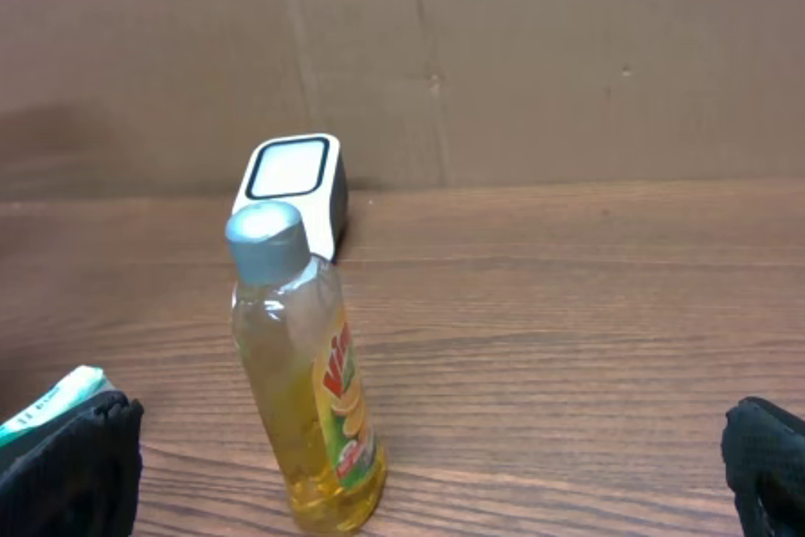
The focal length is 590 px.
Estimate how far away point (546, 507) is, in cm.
28.2
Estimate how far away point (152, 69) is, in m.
0.680
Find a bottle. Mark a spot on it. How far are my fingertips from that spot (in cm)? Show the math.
Where the fingertips would meet: pixel (445, 424), depth: about 9.5 cm
Bottle: pixel (290, 323), depth: about 24.2 cm
Ahead = object depth - fingertip depth = 24.2 - 9.5 = 14.7 cm
Right of the fingertips: about -6.4 cm
Down from the fingertips: about 1.2 cm
Distance = sqrt(ahead^2 + right^2 + down^2) = sqrt(14.7^2 + (-6.4)^2 + 1.2^2) = 16.1 cm
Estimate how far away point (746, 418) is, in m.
0.089
